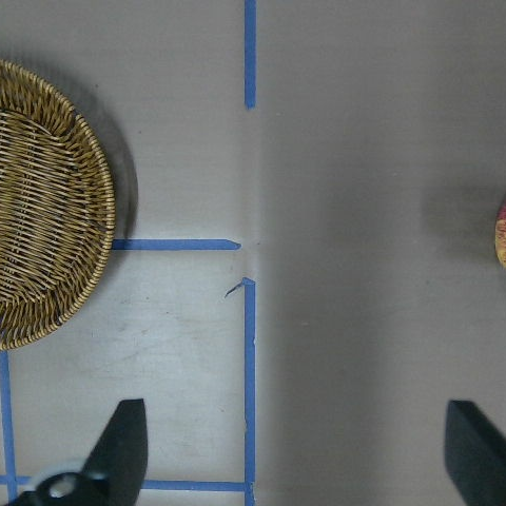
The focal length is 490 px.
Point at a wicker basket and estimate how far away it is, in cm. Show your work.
Pixel: (16, 160)
Edge pixels: (10, 63), (10, 348)
Apparent size = 348 - 63 = 285 px
Actual size ≈ 23.9 cm
Depth = focal length * actual size / apparent size = 490 * 23.9 / 285 = 41.1 cm
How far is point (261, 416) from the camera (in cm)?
47.7
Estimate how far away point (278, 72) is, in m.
0.418
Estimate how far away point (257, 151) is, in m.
0.430
